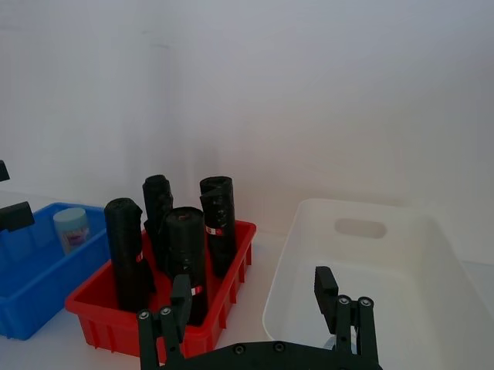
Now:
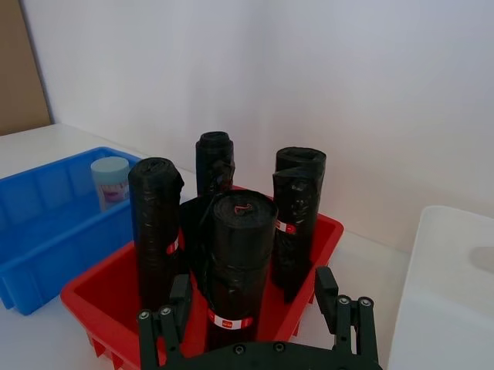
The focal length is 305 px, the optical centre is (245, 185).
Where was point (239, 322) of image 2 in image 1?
[193, 290]
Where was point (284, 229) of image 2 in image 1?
[214, 232]
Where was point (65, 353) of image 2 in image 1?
[68, 354]
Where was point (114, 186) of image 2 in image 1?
[76, 231]
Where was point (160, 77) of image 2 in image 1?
[97, 138]
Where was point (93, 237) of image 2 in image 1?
[70, 269]
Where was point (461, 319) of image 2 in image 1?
[339, 269]
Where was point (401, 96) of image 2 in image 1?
[276, 133]
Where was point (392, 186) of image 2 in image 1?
[285, 193]
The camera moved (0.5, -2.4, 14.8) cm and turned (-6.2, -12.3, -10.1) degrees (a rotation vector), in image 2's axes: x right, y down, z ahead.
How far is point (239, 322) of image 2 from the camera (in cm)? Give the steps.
In image 1: (193, 290)
Lens distortion: small
Without the rotation = (193, 290) rotated by (6.2, 12.3, 10.1) degrees = (245, 248)
Parallax in y = 248 - 322 = -74 px
Pixels from centre = 248 - 185 = 63 px
Depth = (focal length * move down - pixels from centre * move ahead) / parallax = (305 * (-2.4) - 63 * 14.8) / (-74) = (-732 - 932.4) / (-74) = -1664.4 / (-74) = 22.5 cm
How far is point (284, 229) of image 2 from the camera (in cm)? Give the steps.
In image 1: (214, 232)
Lens distortion: small
Without the rotation = (214, 232) rotated by (6.2, 12.3, 10.1) degrees = (275, 198)
Parallax in y = 198 - 229 = -31 px
Pixels from centre = 198 - 185 = 13 px
Depth = (focal length * move down - pixels from centre * move ahead) / parallax = (305 * (-2.4) - 13 * 14.8) / (-31) = (-732 - 192.4) / (-31) = -924.4 / (-31) = 29.8 cm
